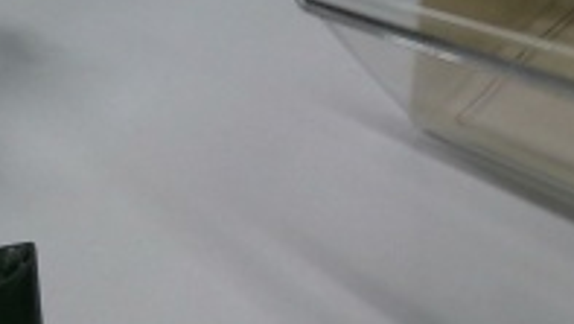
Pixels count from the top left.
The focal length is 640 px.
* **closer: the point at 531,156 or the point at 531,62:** The point at 531,62.
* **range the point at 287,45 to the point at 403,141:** 10.2 cm.
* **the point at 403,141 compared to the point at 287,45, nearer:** The point at 403,141.
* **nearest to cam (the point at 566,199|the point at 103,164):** The point at 566,199.
